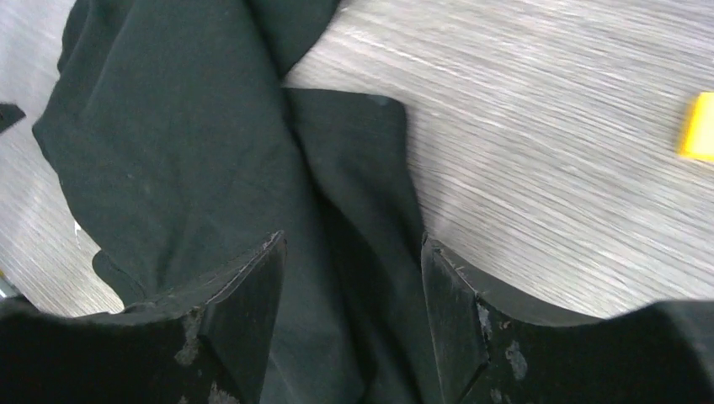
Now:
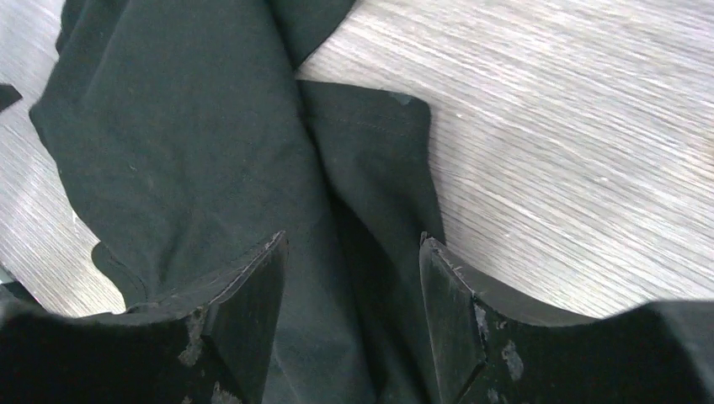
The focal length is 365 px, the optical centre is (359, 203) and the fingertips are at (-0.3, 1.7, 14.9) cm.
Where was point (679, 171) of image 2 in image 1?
[640, 157]
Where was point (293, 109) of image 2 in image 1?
[278, 114]
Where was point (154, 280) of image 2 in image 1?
[152, 284]
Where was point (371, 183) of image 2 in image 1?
[354, 180]
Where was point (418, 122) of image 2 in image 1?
[395, 122]
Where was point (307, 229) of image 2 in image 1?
[295, 226]
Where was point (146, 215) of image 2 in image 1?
[143, 221]
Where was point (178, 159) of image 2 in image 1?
[173, 165]
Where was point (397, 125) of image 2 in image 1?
[377, 126]
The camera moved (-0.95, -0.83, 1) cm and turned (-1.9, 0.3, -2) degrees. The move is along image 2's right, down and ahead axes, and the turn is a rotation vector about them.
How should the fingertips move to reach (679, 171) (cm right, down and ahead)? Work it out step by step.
In image 1: (640, 157)
Lens distortion: small
Corrected for the turn = (640, 157) rotated by (1.9, -0.3, 2) degrees = (640, 155)
Shift in x = 640 - 679 = -39 px
Pixels from centre = 640 - 359 = 281 px
Depth = (focal length * move right - pixels from centre * move ahead) / shift = (365 * (-0.95) - 281 * 1) / (-39) = (-346.75 - 281) / (-39) = -627.75 / (-39) = 16.1 cm
Right of the camera: about 14.3 cm
Down from the camera: about -1.4 cm
From the fingertips = (right, down, depth) - fingertips = (14.3, -1.4, 16.1) - (-0.3, 1.7, 14.9) = (14.6, -3.1, 1.2) cm
Between the fingers? no
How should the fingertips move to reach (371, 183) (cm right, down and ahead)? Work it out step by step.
In image 1: (354, 180)
Lens distortion: small
Corrected for the turn = (354, 180) rotated by (1.9, -0.3, 2) degrees = (353, 168)
Shift in x = 353 - 371 = -18 px
Pixels from centre = 353 - 359 = -6 px
Depth = (focal length * move right - pixels from centre * move ahead) / shift = (365 * (-0.95) - (-6) * 1) / (-18) = (-346.75 - (-6)) / (-18) = -340.75 / (-18) = 18.9 cm
Right of the camera = (x - centre x) * depth / focal length = (371 - 359) * 18.9 / 365 = 0.6 cm
Down from the camera = (y - centre y) * depth / focal length = (183 - 203) * 18.9 / 365 = -1.0 cm
From the fingertips = (right, down, depth) - fingertips = (0.6, -1.0, 18.9) - (-0.3, 1.7, 14.9) = (0.9, -2.7, 4.0) cm
Between the fingers? no
